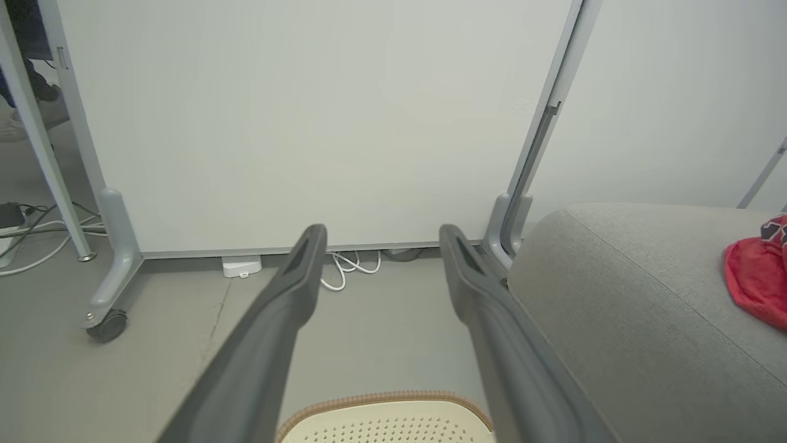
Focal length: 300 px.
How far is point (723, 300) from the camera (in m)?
0.356
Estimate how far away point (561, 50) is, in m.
0.685
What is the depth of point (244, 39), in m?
0.532
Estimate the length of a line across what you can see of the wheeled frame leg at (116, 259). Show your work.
True size: about 27.7 cm
Endpoints: (105, 341), (124, 206)
Size in the image = sqrt((124 - 105)^2 + (341 - 206)^2) = 136 px
